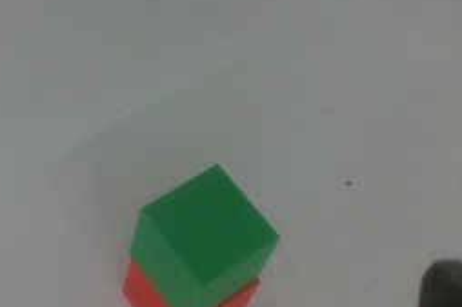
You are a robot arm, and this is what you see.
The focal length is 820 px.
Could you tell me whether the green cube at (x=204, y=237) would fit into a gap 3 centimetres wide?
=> No
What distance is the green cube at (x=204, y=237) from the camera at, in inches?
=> Roughly 15.7 inches
